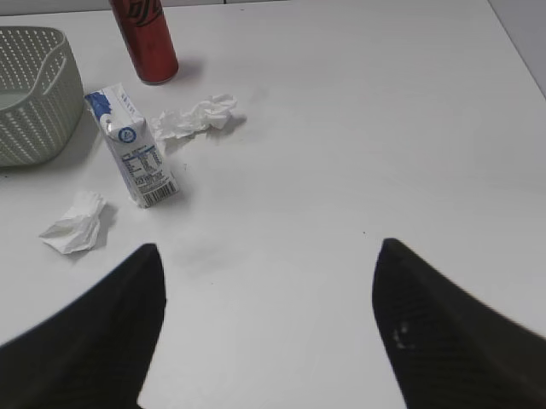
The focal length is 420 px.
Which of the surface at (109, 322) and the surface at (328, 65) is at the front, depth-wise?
the surface at (109, 322)
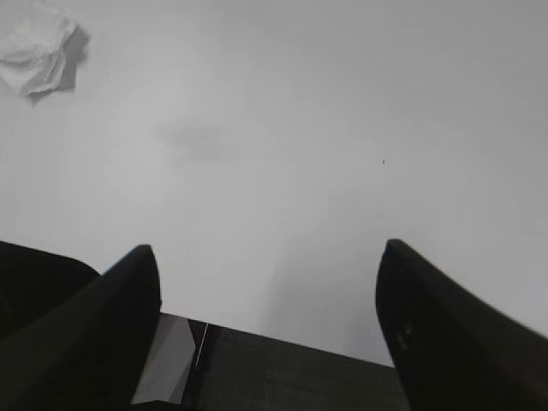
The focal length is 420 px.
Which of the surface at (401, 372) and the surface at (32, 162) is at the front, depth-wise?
the surface at (401, 372)
